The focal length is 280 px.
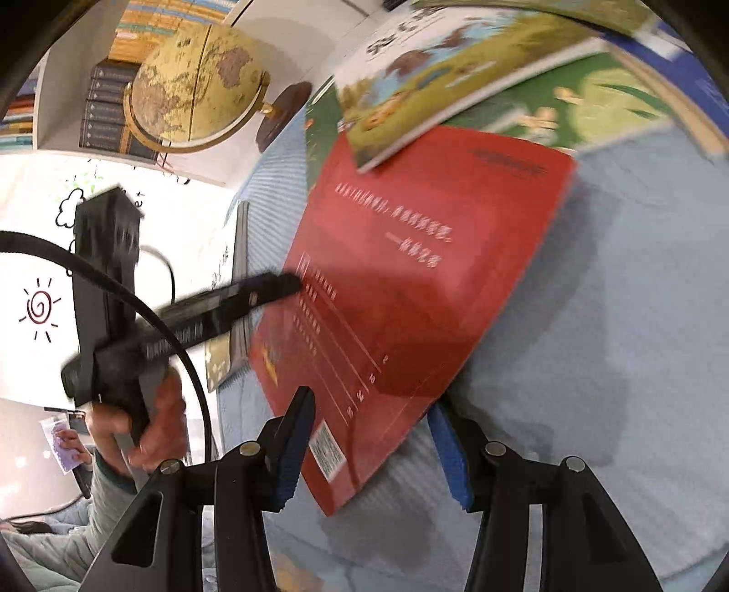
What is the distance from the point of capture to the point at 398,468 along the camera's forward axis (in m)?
0.116

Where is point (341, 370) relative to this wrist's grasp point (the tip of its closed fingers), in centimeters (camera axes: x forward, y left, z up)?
(1.1, 1.3, 1.0)

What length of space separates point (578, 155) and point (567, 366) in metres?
0.084

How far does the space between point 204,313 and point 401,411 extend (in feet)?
0.360

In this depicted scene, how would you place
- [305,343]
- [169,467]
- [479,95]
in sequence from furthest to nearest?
[305,343] → [479,95] → [169,467]

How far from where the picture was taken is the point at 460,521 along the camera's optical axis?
0.090 metres

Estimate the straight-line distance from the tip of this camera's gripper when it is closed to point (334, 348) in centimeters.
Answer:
3.2

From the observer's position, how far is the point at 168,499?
0.160 ft

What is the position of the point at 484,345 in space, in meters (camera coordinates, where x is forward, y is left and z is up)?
(0.103, -0.047, -0.011)

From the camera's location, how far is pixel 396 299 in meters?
0.118

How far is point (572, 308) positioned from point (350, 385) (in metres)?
0.104

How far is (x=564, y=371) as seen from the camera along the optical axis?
0.078 meters

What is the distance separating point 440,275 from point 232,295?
113 mm

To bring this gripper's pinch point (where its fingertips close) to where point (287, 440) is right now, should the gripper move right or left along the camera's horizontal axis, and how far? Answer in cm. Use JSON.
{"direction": "left", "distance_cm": 2.7}

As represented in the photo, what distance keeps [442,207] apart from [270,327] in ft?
0.520

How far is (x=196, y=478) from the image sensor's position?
0.206 feet

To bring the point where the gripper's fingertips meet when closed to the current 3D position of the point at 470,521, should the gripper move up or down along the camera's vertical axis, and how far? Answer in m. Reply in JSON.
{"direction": "down", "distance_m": 0.047}

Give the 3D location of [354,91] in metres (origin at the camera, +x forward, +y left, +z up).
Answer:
(0.169, 0.009, 0.179)

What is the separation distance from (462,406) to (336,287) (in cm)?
9.0

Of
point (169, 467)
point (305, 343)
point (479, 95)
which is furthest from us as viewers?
point (305, 343)

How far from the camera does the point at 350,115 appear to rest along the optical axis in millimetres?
162

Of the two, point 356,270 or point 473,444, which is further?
point 356,270

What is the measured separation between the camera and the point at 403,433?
0.108 meters

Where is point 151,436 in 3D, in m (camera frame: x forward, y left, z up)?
(0.133, 0.144, -0.080)

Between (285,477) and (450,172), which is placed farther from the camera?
(450,172)

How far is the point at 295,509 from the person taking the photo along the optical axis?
165 mm

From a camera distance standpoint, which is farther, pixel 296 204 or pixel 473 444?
pixel 296 204
